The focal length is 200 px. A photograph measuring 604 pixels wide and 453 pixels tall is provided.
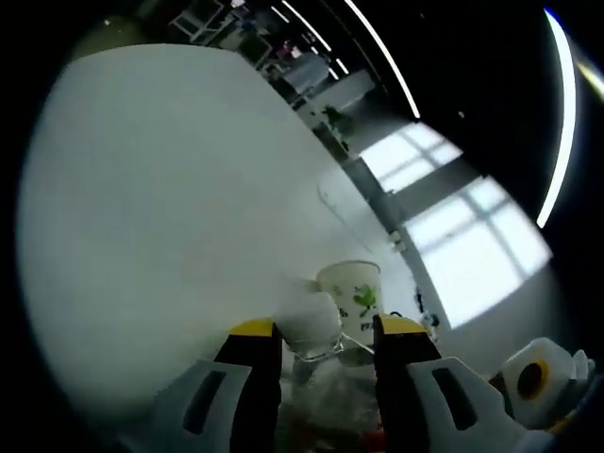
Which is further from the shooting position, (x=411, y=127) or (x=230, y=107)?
(x=411, y=127)

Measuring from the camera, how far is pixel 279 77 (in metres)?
2.031

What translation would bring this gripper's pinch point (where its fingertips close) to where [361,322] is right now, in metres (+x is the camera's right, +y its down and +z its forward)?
(0.037, 0.026, 0.033)

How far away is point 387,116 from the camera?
4454mm

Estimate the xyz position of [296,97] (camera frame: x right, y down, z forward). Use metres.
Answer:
(-0.341, -1.841, 2.263)

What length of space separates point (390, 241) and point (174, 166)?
4.293ft

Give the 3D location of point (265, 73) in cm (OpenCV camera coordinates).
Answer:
(-76.0, -215.9, 198.7)

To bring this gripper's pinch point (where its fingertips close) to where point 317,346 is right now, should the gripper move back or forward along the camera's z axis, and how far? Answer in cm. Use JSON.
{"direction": "back", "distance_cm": 3.0}

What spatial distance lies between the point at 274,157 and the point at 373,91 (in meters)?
5.796

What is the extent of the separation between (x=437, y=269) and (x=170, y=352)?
2.816 m

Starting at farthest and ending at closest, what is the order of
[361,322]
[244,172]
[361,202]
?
[361,202] → [244,172] → [361,322]

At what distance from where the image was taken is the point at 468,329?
170.7 centimetres

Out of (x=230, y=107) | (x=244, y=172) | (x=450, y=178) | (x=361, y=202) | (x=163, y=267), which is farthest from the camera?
(x=450, y=178)

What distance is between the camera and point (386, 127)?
4.256 metres

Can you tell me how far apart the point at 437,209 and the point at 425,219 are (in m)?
0.269

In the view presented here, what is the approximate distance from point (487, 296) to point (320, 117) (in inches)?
137.17

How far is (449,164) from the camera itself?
2889 mm

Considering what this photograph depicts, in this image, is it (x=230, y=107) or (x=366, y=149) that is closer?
(x=230, y=107)

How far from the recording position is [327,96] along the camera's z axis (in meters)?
4.437

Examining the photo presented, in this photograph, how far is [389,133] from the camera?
4110mm

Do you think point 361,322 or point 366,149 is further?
point 366,149

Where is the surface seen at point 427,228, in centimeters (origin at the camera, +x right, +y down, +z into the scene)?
(156.9, -5.9, 266.7)

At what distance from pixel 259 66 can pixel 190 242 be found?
2.581 metres

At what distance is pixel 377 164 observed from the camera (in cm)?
383.6

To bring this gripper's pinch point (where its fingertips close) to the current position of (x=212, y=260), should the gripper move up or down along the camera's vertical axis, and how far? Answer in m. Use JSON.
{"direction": "up", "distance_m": 0.032}

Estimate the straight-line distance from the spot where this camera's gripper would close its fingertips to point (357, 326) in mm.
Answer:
54

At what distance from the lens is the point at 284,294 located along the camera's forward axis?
167 millimetres
